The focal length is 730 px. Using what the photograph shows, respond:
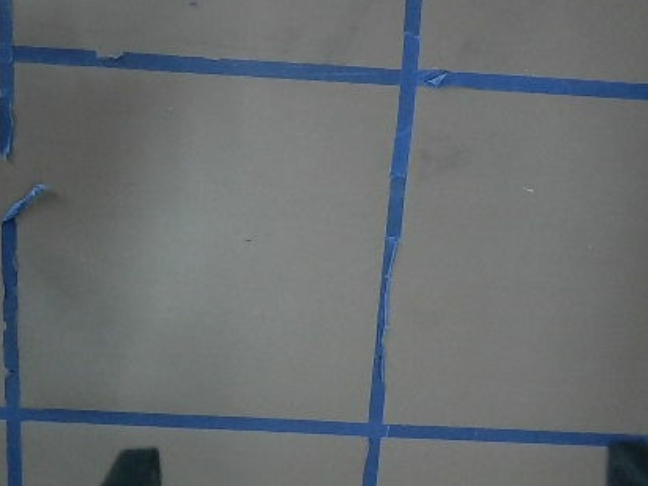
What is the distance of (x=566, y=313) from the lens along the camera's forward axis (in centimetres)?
48.5

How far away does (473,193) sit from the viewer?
1.510ft

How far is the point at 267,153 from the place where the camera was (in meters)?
0.45

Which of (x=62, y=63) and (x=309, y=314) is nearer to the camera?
(x=62, y=63)

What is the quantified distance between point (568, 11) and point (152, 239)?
0.952 feet

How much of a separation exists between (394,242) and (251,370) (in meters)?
0.13

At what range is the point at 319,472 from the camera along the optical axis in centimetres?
51.4

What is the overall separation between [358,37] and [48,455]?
0.34 m

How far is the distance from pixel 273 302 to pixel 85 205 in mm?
133

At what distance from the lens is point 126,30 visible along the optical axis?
16.81 inches

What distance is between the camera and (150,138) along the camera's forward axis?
1.462 feet

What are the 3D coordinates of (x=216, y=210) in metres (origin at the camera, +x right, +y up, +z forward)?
(-0.067, 0.020, 0.459)

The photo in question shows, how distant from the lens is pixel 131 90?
1.434ft

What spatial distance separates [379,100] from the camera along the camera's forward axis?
1.451 feet

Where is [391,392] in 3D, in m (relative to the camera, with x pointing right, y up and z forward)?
(0.045, -0.099, 0.498)

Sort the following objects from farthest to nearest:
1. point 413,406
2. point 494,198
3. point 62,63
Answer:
1. point 413,406
2. point 494,198
3. point 62,63

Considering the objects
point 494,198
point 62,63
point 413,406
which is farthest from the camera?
point 413,406

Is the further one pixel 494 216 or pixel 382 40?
pixel 494 216

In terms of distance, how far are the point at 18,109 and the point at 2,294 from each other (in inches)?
4.71

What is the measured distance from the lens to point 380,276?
47.5 cm

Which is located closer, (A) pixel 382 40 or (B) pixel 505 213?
(A) pixel 382 40

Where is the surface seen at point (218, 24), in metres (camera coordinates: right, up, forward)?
(-0.063, 0.129, 0.427)

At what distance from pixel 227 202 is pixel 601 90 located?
0.24 meters
